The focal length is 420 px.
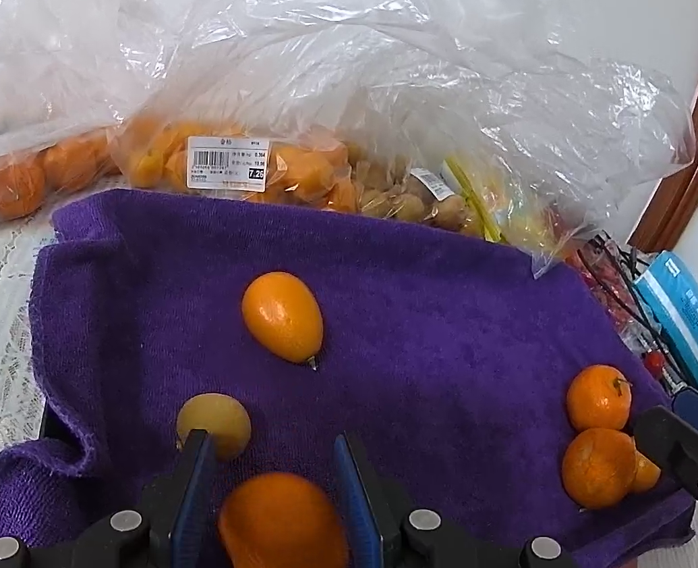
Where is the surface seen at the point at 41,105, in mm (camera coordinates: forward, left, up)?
(138, 132, 88)

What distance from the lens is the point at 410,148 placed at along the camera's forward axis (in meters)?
0.309

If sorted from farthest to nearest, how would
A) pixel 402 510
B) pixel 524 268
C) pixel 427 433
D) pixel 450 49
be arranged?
1. pixel 524 268
2. pixel 427 433
3. pixel 450 49
4. pixel 402 510

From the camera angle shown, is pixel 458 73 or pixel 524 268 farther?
pixel 524 268

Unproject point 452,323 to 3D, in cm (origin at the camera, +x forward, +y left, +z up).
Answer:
(25.0, -6.4, -2.3)

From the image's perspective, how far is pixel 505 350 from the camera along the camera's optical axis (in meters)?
0.248

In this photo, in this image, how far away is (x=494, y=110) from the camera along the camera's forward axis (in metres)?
0.237

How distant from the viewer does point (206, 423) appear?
0.127m

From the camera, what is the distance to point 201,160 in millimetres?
260

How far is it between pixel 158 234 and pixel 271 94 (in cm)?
11.1

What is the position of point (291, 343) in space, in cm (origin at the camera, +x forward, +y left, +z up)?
(17.2, 2.4, -2.5)

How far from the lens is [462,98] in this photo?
0.241 meters

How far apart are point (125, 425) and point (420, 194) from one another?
0.837 ft

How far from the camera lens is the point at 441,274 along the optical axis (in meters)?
0.272

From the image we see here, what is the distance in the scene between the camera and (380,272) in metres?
0.256

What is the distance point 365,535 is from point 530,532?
5.08 inches

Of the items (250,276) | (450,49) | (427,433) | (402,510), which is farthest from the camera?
(250,276)

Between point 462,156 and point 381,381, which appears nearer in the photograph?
point 381,381

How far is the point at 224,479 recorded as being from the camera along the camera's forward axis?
0.433 feet

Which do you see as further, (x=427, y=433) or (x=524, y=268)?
(x=524, y=268)

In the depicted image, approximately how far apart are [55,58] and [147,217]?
0.094m

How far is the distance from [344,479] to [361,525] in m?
0.020

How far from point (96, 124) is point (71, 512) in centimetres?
14.1
